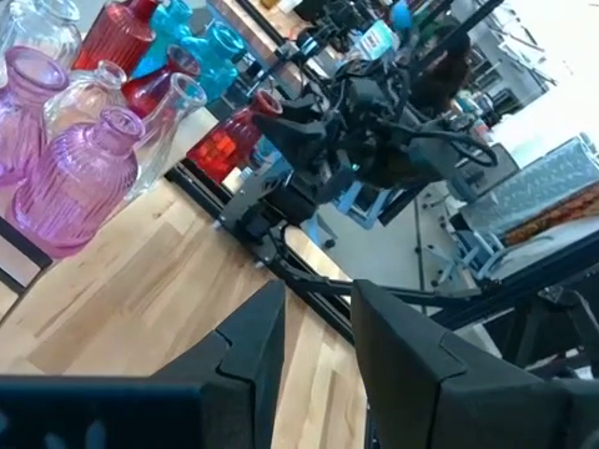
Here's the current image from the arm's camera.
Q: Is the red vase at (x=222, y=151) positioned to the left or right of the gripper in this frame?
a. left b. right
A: a. left
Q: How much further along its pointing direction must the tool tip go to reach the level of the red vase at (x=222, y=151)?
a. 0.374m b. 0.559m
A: a. 0.374m
